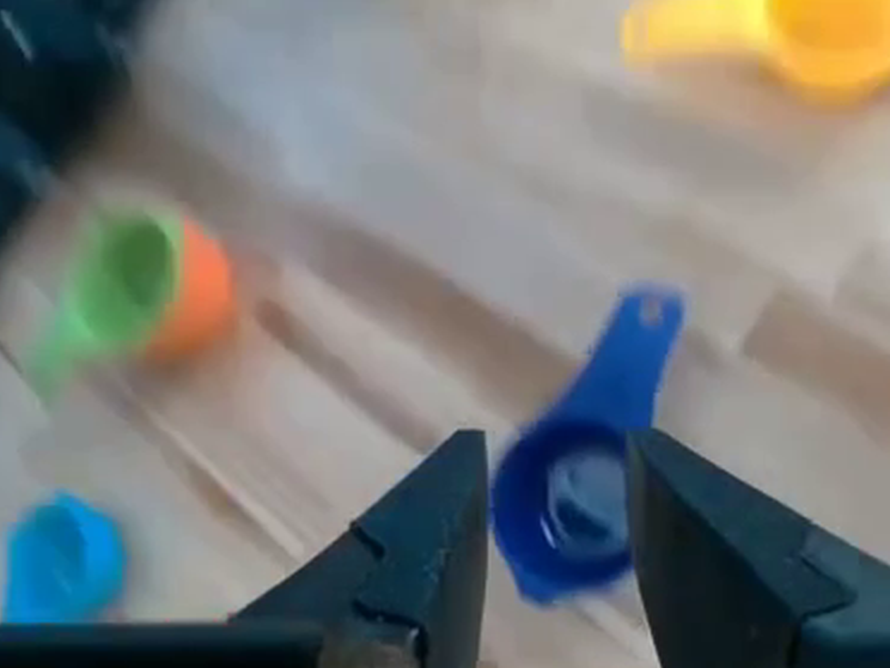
What's the forward offset of the handle at (x=611, y=393) from the fingertips along the tool axis?
Answer: 21.8 centimeters.
For the next grasp on the handle at (x=611, y=393), shift left or shift right?
Answer: Right.
